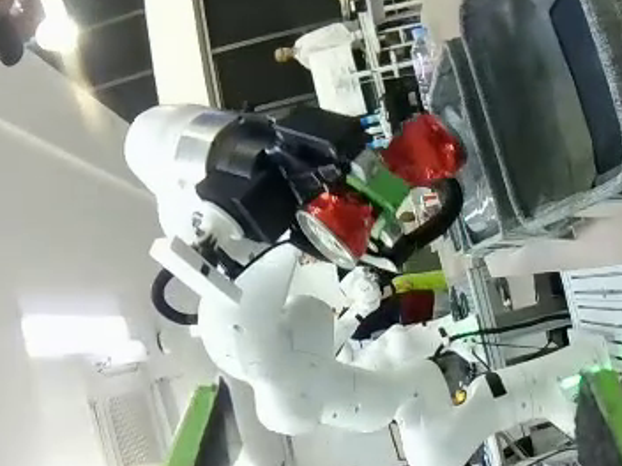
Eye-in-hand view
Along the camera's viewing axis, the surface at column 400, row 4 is 5.507 m out.
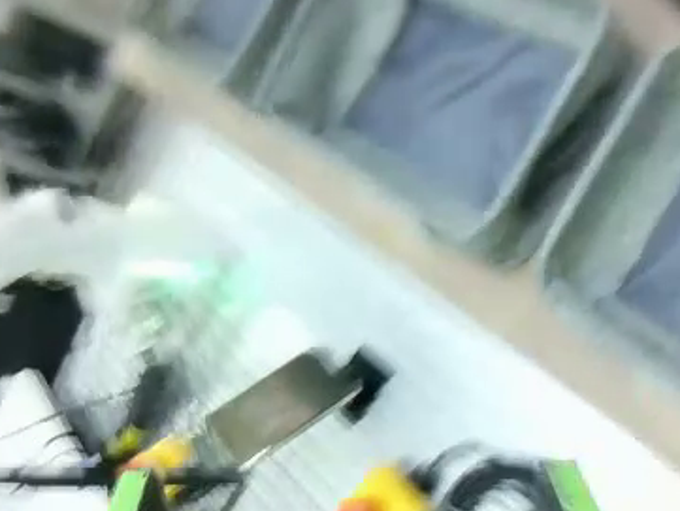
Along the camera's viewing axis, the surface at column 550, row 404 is 0.655 m out.
